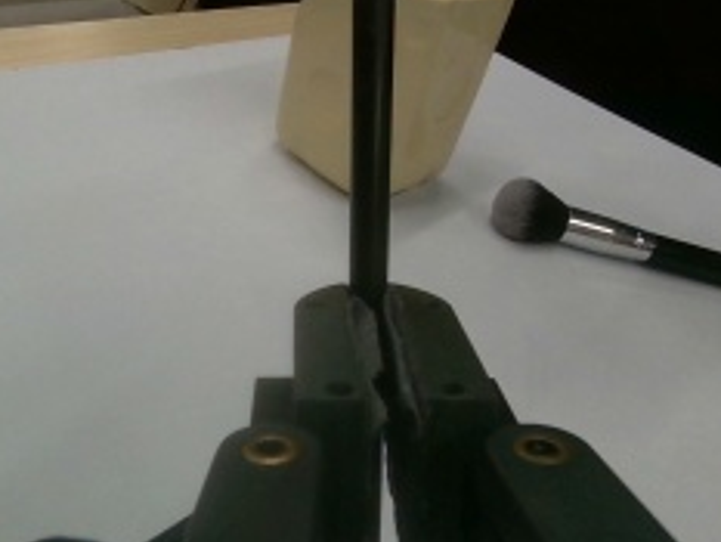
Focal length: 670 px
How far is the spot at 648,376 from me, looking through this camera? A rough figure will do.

31 centimeters

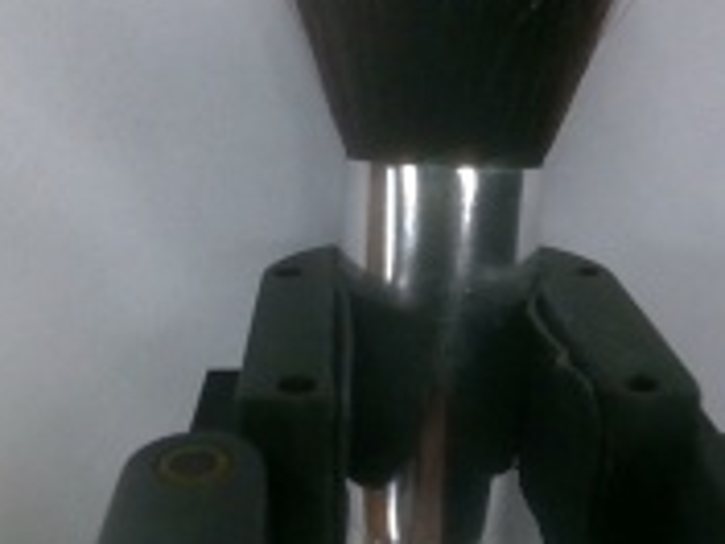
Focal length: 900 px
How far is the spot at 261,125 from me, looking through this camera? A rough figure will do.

11 centimeters

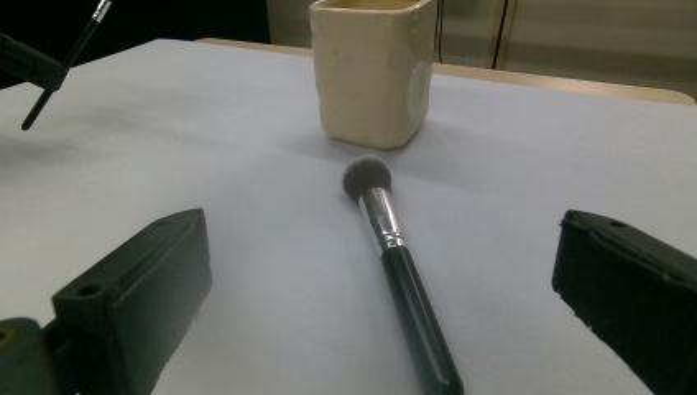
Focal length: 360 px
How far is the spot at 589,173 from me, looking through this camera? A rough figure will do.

26 centimeters

